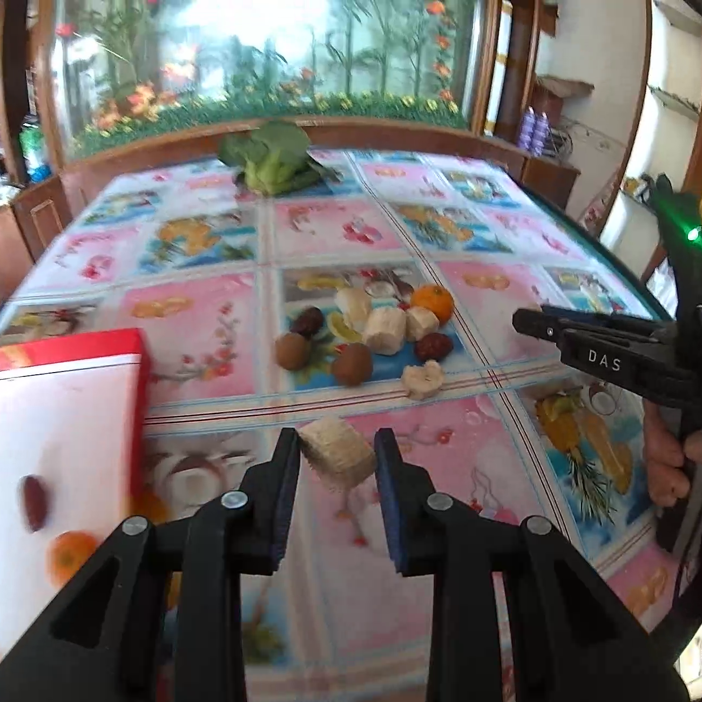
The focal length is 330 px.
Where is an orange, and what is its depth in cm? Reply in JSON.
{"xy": [435, 298], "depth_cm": 21.9}
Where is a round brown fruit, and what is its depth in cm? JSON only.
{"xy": [354, 366], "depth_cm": 18.7}
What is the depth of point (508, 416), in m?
0.186
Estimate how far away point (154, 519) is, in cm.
13.3
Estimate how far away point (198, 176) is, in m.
0.452
